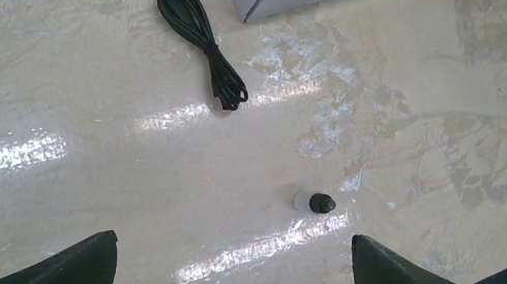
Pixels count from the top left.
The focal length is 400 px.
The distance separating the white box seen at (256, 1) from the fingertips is 8.6 in.
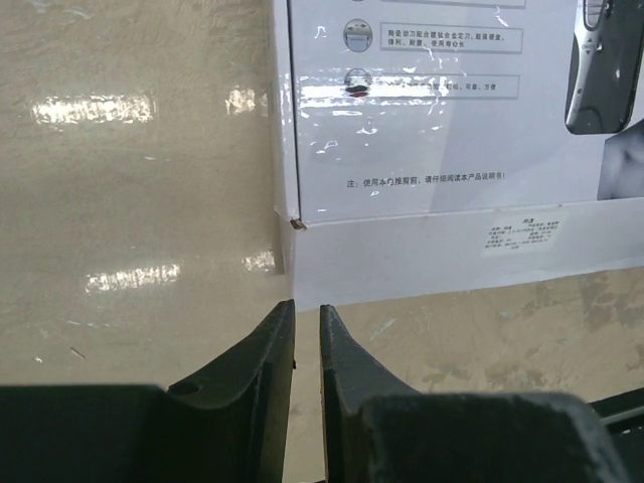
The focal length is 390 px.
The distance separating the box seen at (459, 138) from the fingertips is 4.5 in.
